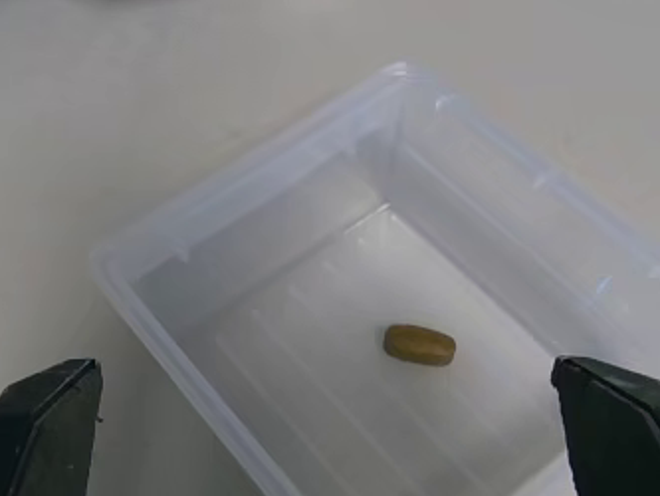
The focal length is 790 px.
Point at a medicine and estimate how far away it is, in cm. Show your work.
Pixel: (419, 344)
Opposite edges: (382, 339), (455, 351)
Apparent size = sqrt((455 - 382)**2 + (351 - 339)**2) = 74 px
Actual size ~ 1.9 cm
Depth = focal length * actual size / apparent size = 790 * 1.9 / 74 = 20.3 cm
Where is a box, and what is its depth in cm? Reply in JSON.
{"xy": [240, 243], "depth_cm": 23.6}
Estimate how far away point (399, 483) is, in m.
0.194
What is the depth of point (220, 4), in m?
0.312
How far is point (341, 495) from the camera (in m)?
0.194
